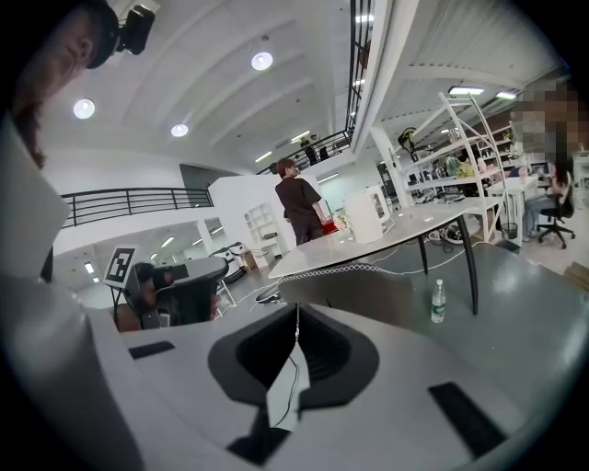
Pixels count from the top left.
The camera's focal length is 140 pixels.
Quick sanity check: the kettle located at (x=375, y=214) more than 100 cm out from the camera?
nope
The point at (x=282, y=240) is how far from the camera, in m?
4.629 m
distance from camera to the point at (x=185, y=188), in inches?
172.3 in
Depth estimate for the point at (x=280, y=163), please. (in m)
1.845 m
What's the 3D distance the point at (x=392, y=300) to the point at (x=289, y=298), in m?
0.309 m
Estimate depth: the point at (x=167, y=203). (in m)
3.609 m
